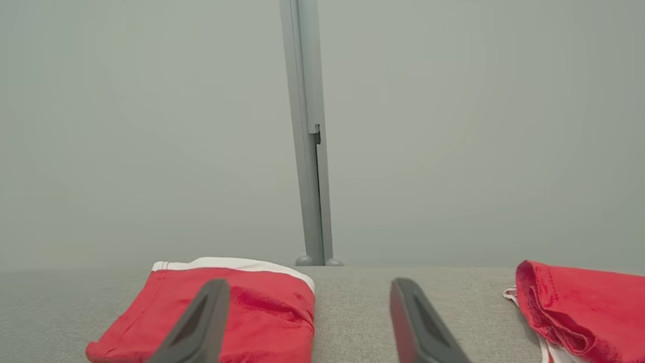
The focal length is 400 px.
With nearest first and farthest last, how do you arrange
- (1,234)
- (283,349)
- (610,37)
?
(283,349)
(610,37)
(1,234)

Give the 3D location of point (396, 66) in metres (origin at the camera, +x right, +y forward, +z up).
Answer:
(0.118, 0.696, 0.181)

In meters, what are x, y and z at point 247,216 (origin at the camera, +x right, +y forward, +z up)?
(-0.158, 0.823, -0.072)

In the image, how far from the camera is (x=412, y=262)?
0.776 m

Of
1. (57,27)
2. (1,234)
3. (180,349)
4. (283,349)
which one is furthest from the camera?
(1,234)

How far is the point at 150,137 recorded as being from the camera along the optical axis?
2.660 feet

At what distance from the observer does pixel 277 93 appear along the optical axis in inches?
29.63

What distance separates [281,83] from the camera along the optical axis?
74.7cm

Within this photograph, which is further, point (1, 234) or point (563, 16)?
point (1, 234)

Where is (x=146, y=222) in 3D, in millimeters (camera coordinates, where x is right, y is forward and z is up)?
(-389, 862, -88)

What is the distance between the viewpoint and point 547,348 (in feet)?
0.951

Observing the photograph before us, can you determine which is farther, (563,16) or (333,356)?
(563,16)

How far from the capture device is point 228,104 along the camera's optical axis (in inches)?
30.36

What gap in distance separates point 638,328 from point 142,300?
0.391 metres

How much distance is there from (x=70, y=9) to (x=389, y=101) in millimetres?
609

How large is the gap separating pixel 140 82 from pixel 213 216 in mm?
289

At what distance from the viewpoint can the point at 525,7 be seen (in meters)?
0.648

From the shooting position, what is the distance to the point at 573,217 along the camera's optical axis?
704 mm

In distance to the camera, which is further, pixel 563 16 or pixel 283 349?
pixel 563 16

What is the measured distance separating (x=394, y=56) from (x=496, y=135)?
0.211 meters

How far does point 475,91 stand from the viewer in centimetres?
68.5

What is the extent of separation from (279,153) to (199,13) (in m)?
0.273

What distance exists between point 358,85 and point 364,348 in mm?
501
